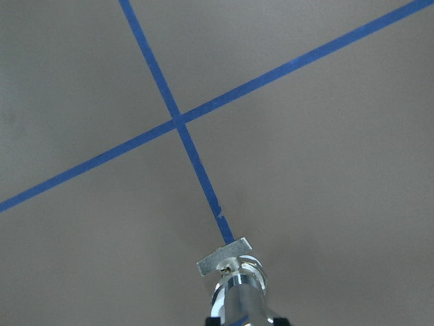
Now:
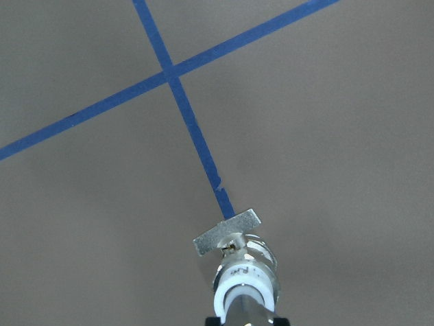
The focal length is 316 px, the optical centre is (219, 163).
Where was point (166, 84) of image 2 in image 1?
[175, 129]
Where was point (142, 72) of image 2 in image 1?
[155, 120]
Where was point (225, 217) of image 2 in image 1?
[224, 242]
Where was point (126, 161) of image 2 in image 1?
[143, 193]
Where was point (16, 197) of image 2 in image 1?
[54, 223]
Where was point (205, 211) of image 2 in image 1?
[208, 235]
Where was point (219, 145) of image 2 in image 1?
[219, 179]
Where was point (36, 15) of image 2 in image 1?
[70, 75]
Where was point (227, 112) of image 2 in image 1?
[226, 153]
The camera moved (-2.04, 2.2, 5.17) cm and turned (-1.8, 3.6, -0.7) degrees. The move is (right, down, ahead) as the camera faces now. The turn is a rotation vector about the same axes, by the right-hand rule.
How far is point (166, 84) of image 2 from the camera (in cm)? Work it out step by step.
In image 1: (175, 129)
Lens distortion: small
Corrected for the turn = (175, 129) rotated by (1.8, -3.6, 0.7) degrees = (155, 118)
Shift in y = 118 - 84 = 34 px
Pixels from centre = 118 - 163 = -45 px
Depth = (focal length * move down - pixels from centre * move ahead) / shift = (316 * 2.2 - (-45) * 5.17) / 34 = (695.2 - (-232.65)) / 34 = 927.85 / 34 = 27.3 cm
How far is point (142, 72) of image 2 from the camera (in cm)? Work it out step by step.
In image 1: (155, 120)
Lens distortion: small
Corrected for the turn = (155, 120) rotated by (1.8, -3.6, 0.7) degrees = (134, 108)
Shift in y = 108 - 72 = 36 px
Pixels from centre = 108 - 163 = -55 px
Depth = (focal length * move down - pixels from centre * move ahead) / shift = (316 * 2.2 - (-55) * 5.17) / 36 = (695.2 - (-284.35)) / 36 = 979.55 / 36 = 27.2 cm
